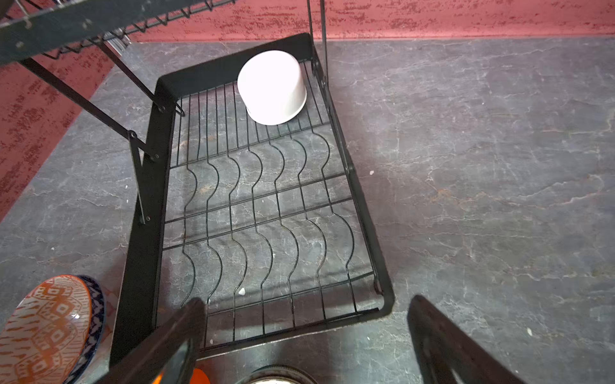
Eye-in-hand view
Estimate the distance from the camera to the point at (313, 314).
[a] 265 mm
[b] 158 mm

[a]

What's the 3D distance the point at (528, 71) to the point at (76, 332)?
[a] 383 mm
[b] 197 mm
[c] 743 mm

[c]

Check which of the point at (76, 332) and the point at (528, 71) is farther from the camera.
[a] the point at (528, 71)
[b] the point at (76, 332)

[a]

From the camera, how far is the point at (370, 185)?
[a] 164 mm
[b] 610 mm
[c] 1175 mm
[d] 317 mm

[d]

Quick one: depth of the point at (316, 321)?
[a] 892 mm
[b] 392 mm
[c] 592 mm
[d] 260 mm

[d]

